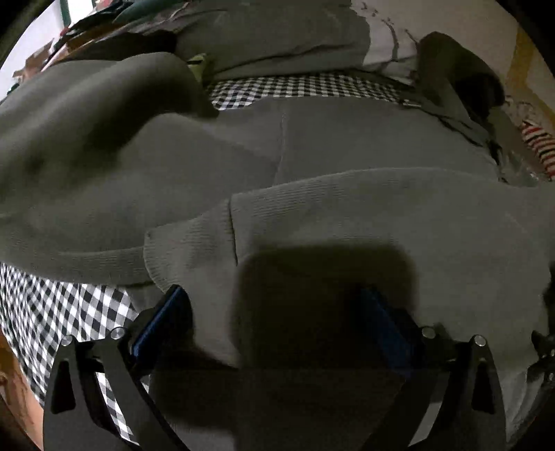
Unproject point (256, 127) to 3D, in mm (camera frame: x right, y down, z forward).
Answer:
(-19, -94, 177)

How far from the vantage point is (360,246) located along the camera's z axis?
0.11 metres

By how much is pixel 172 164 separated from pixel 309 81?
8.92 inches

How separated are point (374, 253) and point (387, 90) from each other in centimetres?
27.0

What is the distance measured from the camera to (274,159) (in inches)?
5.93

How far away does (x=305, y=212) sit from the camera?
11.3cm

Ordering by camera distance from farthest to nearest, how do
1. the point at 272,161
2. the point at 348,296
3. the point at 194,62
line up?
the point at 194,62 > the point at 272,161 > the point at 348,296

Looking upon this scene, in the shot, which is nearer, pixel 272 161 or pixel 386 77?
pixel 272 161

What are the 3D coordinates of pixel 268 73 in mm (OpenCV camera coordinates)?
(-13, -223, 243)

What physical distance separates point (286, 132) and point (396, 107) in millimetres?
163

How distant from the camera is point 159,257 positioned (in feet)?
0.37

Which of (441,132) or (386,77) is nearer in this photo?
(441,132)

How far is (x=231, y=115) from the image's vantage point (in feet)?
0.64

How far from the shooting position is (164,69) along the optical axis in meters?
0.12

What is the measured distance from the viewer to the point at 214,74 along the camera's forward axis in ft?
0.79

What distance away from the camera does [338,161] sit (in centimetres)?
14.9

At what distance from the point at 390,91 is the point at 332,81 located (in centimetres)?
8.9
